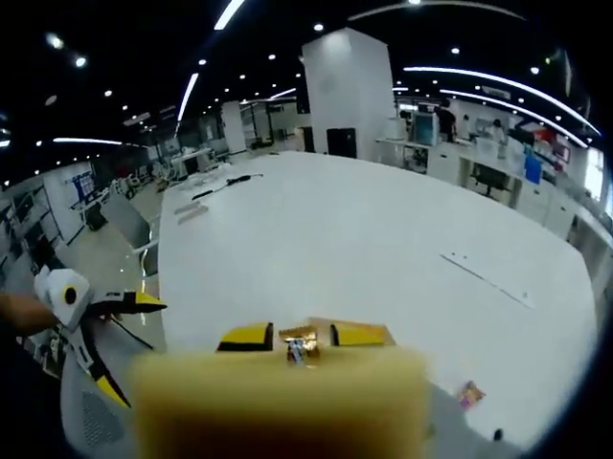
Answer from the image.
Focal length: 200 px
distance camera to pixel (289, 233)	0.537 m
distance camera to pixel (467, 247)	0.388 m
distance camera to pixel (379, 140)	2.287 m
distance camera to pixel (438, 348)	0.216 m
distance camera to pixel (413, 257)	0.396 m
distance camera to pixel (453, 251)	0.385 m
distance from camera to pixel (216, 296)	0.367 m
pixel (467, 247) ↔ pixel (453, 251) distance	0.061 m
